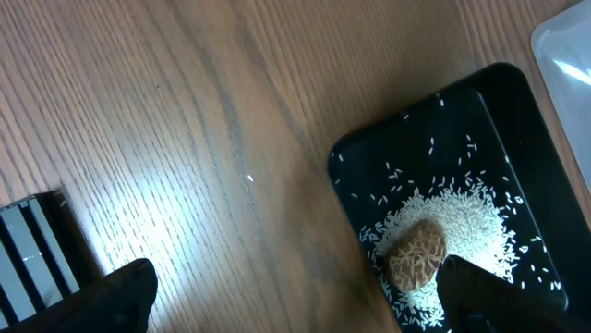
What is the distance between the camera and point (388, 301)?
274mm

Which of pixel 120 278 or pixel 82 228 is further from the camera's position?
pixel 82 228

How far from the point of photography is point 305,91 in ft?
0.861

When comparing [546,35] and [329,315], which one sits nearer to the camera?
[329,315]

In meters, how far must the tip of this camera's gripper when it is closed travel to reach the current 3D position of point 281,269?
0.177

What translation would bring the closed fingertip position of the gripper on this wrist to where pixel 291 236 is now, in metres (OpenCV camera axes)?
(-0.005, 0.027, 0.168)

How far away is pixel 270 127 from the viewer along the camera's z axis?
0.259 metres

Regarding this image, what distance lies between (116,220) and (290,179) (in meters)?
0.147

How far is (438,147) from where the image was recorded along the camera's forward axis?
0.278m

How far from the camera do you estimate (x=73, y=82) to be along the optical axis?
238 mm

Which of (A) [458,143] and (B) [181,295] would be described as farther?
(A) [458,143]

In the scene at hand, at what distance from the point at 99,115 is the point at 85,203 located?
7.2 cm

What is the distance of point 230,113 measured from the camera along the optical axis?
0.255 m

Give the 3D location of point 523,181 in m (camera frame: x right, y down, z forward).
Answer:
(0.216, 0.014, 0.285)

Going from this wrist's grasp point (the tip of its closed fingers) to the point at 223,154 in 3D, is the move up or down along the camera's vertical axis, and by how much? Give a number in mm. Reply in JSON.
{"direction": "up", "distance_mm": 44}

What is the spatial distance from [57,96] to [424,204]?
1.061ft

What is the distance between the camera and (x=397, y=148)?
0.895ft

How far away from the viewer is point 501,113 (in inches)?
10.71

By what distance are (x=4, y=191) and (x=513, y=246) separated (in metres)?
0.447

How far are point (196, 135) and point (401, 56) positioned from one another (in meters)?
0.196

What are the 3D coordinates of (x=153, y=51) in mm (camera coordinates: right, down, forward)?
(-119, -95, 246)

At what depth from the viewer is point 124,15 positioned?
24.3cm

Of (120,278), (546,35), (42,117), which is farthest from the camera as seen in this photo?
(546,35)

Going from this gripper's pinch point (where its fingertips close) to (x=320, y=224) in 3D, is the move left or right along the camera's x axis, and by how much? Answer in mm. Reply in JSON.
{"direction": "right", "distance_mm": 21}

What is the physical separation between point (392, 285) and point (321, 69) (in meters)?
0.204

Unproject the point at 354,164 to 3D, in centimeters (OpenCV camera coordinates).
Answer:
(5.0, -0.2, 26.8)

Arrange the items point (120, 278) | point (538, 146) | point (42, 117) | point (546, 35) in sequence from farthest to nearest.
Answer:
point (546, 35)
point (538, 146)
point (42, 117)
point (120, 278)
